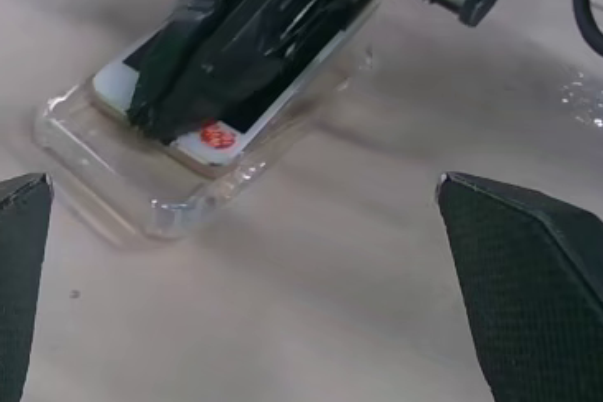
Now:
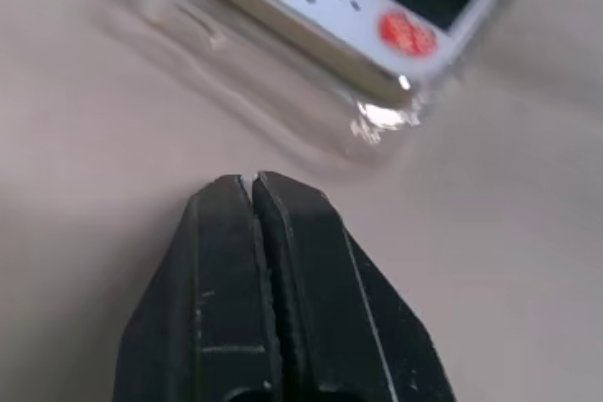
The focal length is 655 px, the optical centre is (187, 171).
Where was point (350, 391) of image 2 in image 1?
on the gripper
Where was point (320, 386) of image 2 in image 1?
on the gripper
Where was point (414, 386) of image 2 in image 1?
on the gripper
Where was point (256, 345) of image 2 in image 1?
on the gripper
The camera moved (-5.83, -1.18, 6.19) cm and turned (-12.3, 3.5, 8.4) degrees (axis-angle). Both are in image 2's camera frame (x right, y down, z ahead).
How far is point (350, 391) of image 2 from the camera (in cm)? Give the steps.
In image 1: it moves with the camera, so can't triangulate
Estimated depth ≈ 5.6 cm
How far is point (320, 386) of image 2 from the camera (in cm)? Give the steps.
In image 1: it moves with the camera, so can't triangulate
Estimated depth ≈ 5.7 cm
